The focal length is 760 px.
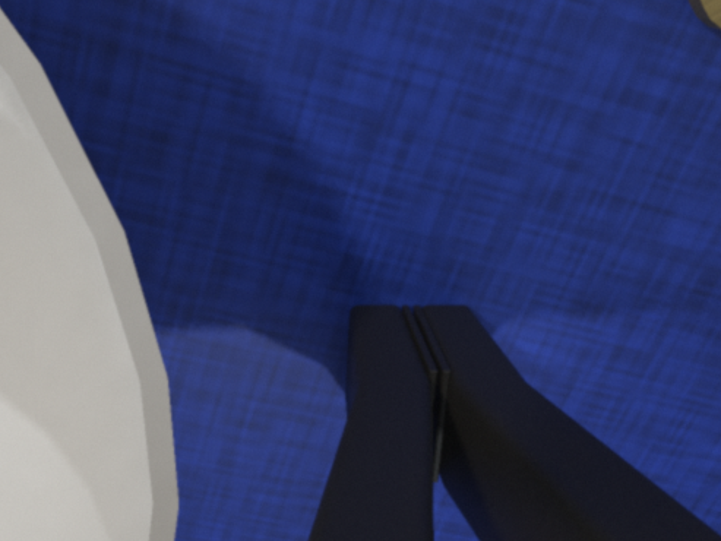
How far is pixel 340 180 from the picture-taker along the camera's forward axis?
0.444 feet

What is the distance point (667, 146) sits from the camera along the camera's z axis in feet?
0.47

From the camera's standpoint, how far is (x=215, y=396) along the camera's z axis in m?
0.15

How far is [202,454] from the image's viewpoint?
0.502 ft

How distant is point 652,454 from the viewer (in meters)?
0.17

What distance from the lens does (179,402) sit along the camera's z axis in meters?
0.15

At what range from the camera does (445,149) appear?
13.7 centimetres

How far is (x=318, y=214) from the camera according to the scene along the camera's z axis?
0.450 feet

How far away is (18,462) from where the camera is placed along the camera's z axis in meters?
0.12
